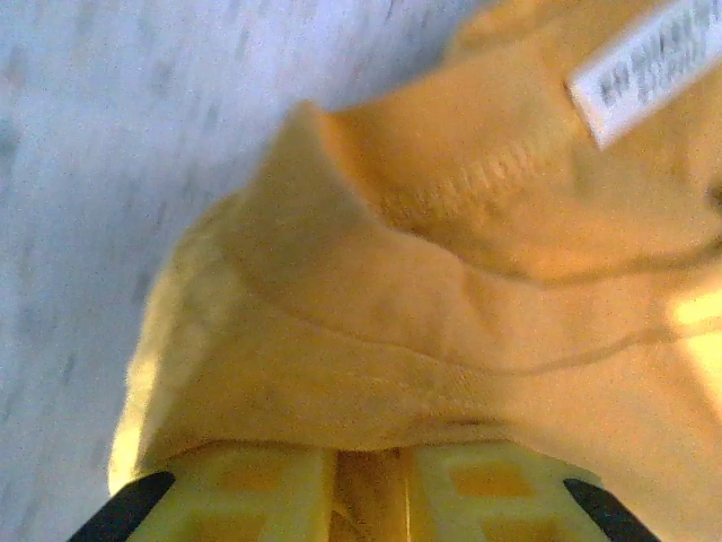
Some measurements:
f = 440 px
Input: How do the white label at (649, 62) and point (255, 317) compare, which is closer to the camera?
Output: point (255, 317)
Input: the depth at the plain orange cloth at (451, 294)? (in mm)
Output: 89
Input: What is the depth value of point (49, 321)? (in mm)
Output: 72
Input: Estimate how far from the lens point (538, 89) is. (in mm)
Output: 96
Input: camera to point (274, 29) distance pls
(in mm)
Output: 86
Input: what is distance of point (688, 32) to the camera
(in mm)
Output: 97
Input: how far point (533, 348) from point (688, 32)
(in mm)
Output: 78
